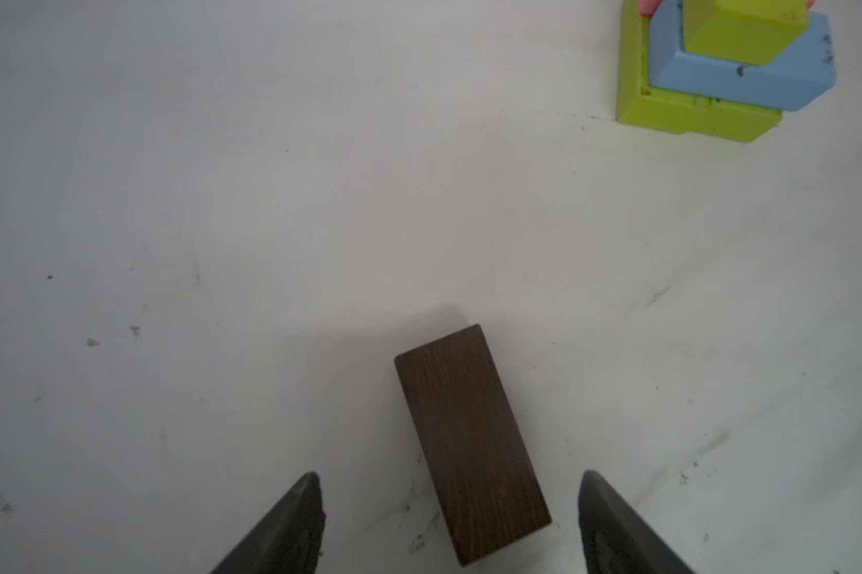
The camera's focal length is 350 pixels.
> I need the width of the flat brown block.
2.9 cm.
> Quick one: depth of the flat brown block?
10.4 cm.
